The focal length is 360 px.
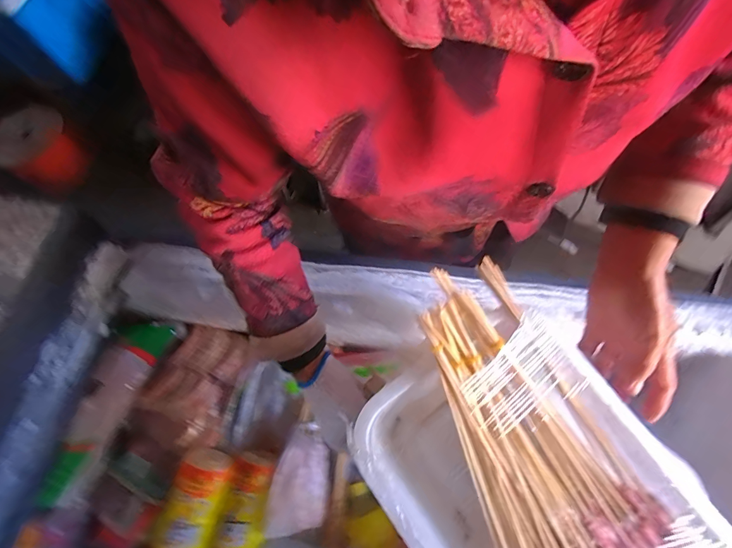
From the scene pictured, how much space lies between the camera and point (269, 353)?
1.253 feet

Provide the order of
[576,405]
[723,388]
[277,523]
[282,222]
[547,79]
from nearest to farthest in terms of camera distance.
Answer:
[547,79]
[576,405]
[282,222]
[723,388]
[277,523]

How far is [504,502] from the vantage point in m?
0.281

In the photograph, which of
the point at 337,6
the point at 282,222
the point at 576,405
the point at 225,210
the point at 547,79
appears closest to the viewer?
the point at 337,6

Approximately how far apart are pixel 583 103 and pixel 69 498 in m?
0.840

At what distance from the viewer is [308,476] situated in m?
0.640

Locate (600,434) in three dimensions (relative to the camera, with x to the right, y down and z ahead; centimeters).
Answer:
(19.2, 13.2, 29.8)

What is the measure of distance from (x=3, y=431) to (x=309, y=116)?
0.569 meters

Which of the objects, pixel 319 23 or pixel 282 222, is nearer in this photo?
pixel 319 23

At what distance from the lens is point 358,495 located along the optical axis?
64.7 cm

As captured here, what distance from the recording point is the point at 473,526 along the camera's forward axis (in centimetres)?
32.7

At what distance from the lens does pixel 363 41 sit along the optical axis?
176mm

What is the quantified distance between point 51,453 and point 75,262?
0.876 ft

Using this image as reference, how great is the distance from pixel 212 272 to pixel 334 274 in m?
0.186

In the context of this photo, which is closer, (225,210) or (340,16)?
(340,16)

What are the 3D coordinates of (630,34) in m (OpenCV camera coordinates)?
(0.126, -0.114, 0.173)

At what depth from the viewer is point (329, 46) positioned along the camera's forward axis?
0.579 feet

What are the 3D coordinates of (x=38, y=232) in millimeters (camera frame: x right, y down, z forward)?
(-461, -59, 512)

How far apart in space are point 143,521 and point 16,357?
0.364 meters

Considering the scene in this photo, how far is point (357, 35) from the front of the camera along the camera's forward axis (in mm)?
175

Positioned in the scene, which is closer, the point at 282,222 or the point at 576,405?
the point at 576,405

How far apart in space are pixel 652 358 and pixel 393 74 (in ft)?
1.065

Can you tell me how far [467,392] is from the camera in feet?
0.947
